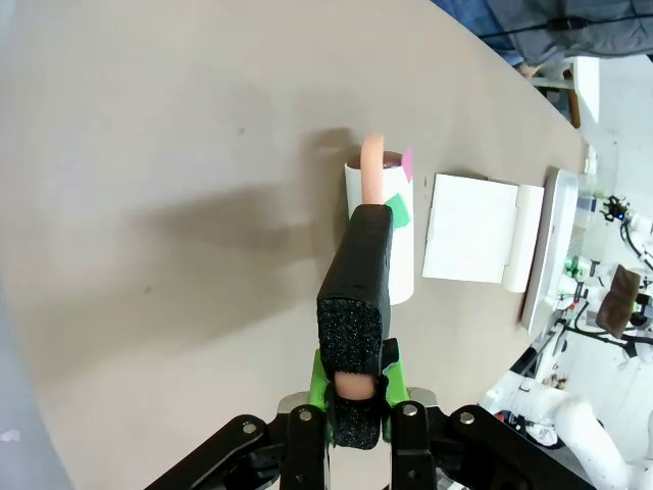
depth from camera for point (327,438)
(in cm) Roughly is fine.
10
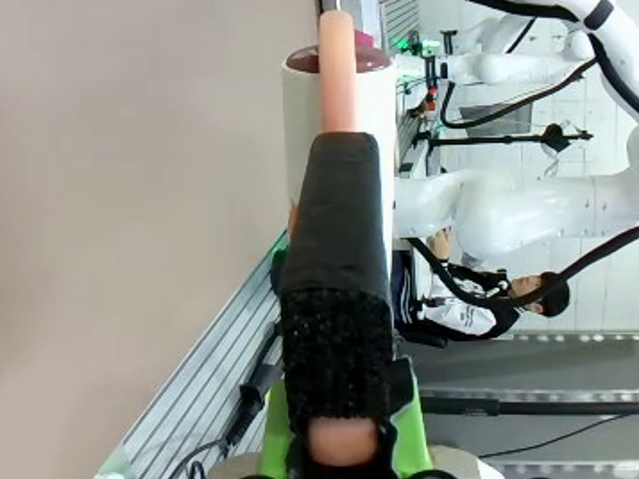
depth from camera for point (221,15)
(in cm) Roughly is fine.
54
